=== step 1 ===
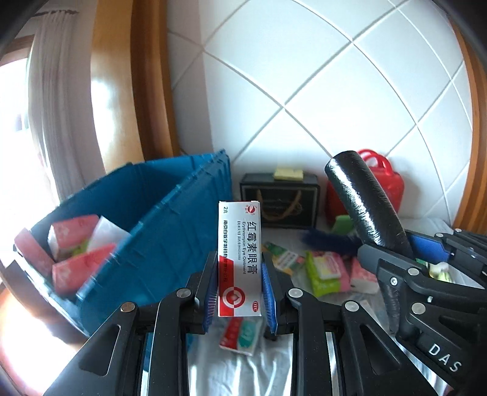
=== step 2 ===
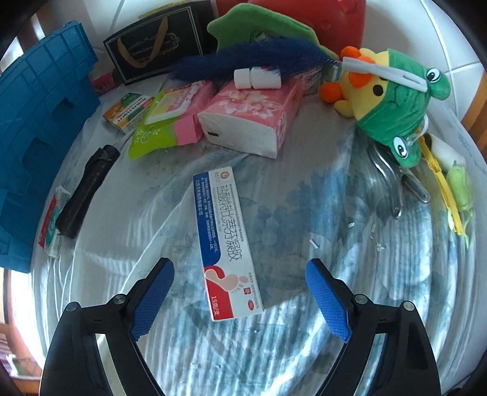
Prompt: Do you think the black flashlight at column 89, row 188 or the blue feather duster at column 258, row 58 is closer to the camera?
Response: Out of the black flashlight at column 89, row 188 and the blue feather duster at column 258, row 58, closest to the camera is the blue feather duster.

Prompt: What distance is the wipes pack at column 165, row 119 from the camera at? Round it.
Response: By my estimate, the wipes pack at column 165, row 119 is 20 cm from the camera.

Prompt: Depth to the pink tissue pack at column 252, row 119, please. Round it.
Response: Along the camera's viewing axis, the pink tissue pack at column 252, row 119 is 16 cm out.

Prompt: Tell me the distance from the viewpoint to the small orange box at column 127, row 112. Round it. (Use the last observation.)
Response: The distance from the camera to the small orange box at column 127, row 112 is 27 cm.

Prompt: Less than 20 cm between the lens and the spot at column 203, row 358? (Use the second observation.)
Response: Yes

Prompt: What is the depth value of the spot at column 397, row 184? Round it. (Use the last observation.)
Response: The distance between the lens and the spot at column 397, row 184 is 15 cm.

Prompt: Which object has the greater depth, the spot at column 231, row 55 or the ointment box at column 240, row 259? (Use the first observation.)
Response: Between the spot at column 231, row 55 and the ointment box at column 240, row 259, the object deeper in the scene is the spot at column 231, row 55.

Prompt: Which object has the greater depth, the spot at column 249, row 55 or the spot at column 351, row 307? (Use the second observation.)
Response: Comparing how far the spot at column 249, row 55 and the spot at column 351, row 307 are from the camera, the farther is the spot at column 249, row 55.

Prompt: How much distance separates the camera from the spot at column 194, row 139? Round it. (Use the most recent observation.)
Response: Seen from the camera, the spot at column 194, row 139 lies at a depth of 20 cm.

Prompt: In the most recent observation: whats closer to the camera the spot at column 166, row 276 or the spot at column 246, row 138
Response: Out of the spot at column 166, row 276 and the spot at column 246, row 138, closest to the camera is the spot at column 166, row 276.

